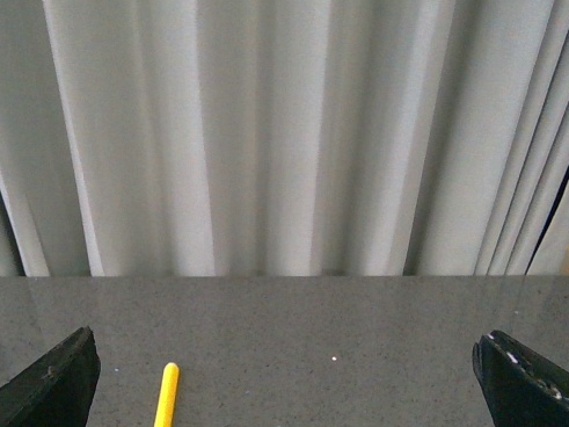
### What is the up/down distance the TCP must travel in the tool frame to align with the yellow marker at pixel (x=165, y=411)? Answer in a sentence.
To bring the jaws onto the yellow marker at pixel (x=165, y=411) vertically in the wrist view, the gripper should travel 29.5 cm down.

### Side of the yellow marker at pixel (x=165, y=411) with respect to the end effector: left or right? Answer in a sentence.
With respect to the fingers, the yellow marker at pixel (x=165, y=411) is located on the left.

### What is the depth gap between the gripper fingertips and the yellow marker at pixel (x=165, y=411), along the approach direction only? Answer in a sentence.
The approach depth from the fingertips to the yellow marker at pixel (x=165, y=411) is about 22.5 cm.

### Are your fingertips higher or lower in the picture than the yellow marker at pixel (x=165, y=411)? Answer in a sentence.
The fingertips are higher in the picture.

